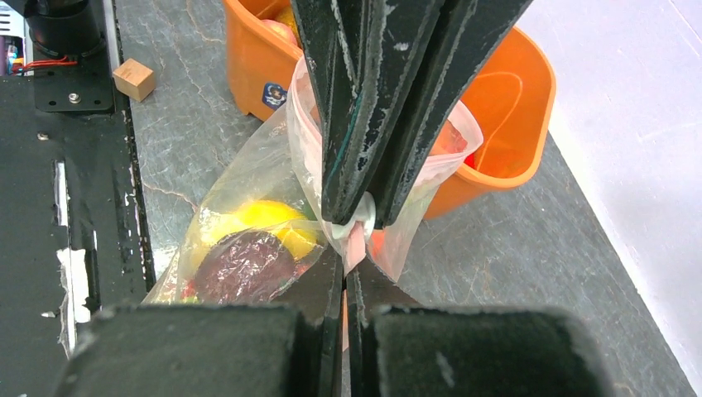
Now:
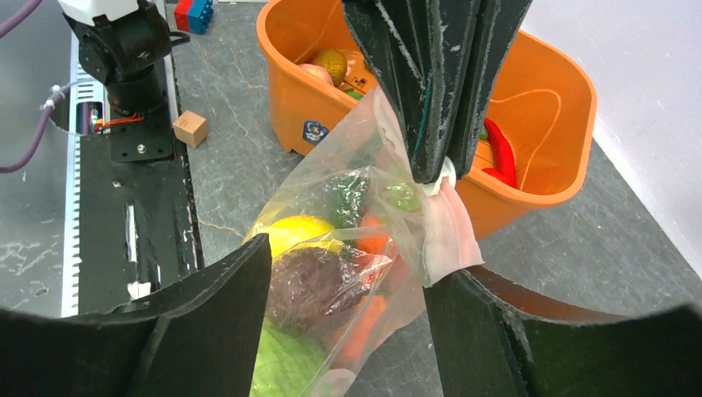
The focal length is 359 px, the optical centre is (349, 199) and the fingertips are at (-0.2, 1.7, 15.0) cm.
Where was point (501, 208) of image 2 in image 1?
[458, 187]
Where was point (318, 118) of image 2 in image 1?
[280, 81]
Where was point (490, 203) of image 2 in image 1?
[449, 182]
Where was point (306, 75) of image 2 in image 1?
[269, 32]
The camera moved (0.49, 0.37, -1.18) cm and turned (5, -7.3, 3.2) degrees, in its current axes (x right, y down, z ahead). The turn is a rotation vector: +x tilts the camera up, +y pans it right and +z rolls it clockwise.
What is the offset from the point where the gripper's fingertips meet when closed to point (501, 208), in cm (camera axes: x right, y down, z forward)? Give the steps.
Match in image 1: (458, 187)
Lens distortion: small
With the camera's turn undone = (458, 187) rotated by (-5, 7.3, -3.2) degrees = (510, 211)
Parallax in x = 510 - 501 = 9 px, too small to triangulate
Estimated depth ~ 35.8 cm
Right of the camera = (x - centre x) * depth / focal length = (501 - 349) * 35.8 / 359 = 15.2 cm
Down from the camera = (y - centre y) * depth / focal length = (208 - 199) * 35.8 / 359 = 0.9 cm
From the fingertips = (right, down, depth) - fingertips = (15.2, 0.9, 35.8) - (-0.2, 1.7, 15.0) = (15.4, -0.8, 20.8) cm
Between the fingers? no
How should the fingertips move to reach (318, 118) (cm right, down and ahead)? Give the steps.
Match in image 1: (280, 81)
Lens distortion: small
With the camera's turn undone = (280, 81) rotated by (-5, 7.3, -3.2) degrees = (322, 119)
Parallax in x = 322 - 318 = 4 px, too small to triangulate
Estimated depth ~ 39.2 cm
Right of the camera = (x - centre x) * depth / focal length = (318 - 349) * 39.2 / 359 = -3.4 cm
Down from the camera = (y - centre y) * depth / focal length = (118 - 199) * 39.2 / 359 = -8.8 cm
From the fingertips = (right, down, depth) - fingertips = (-3.4, -8.8, 39.2) - (-0.2, 1.7, 15.0) = (-3.2, -10.5, 24.2) cm
Between the fingers? no
